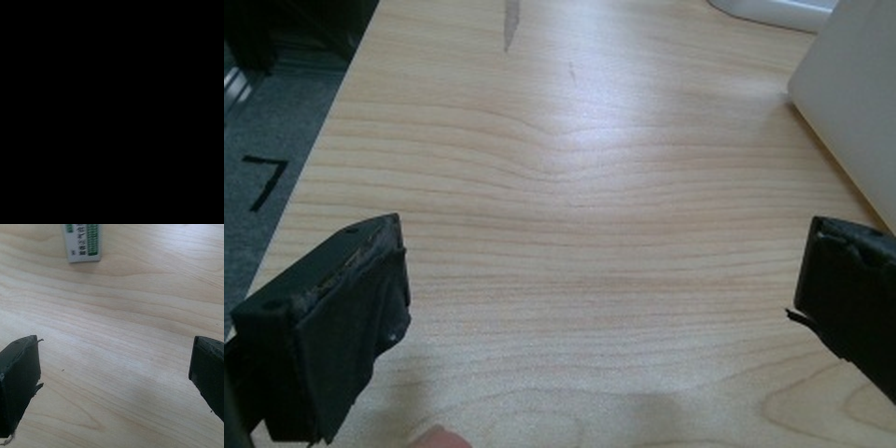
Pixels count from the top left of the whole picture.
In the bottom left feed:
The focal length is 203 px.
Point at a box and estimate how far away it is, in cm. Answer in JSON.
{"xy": [82, 243], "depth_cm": 15.6}
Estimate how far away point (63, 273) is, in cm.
17.0
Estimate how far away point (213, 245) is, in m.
0.184
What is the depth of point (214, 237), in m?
0.187
